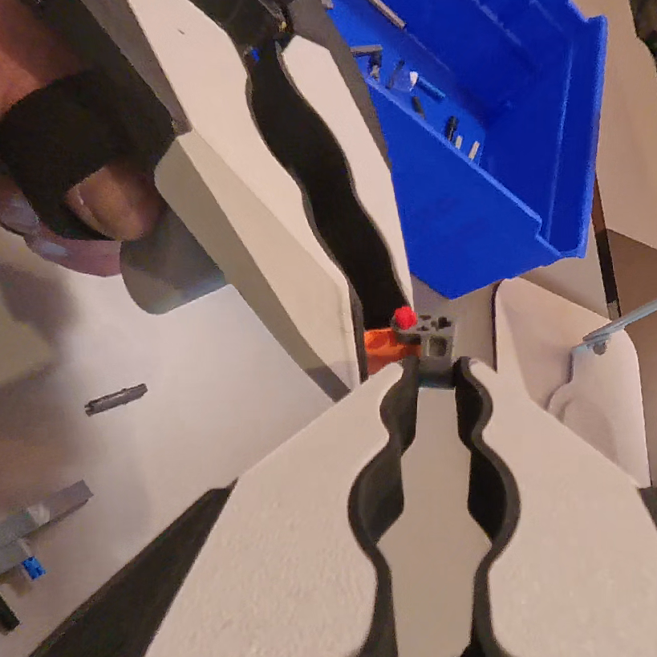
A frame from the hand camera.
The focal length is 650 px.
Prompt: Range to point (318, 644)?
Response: 0.068 meters.

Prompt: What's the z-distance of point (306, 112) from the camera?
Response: 0.179 meters.

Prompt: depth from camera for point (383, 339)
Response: 0.151 meters.

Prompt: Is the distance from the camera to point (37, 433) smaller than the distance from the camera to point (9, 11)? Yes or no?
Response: No.

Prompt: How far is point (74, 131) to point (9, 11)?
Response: 0.031 meters.

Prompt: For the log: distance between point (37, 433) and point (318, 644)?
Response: 0.238 meters.

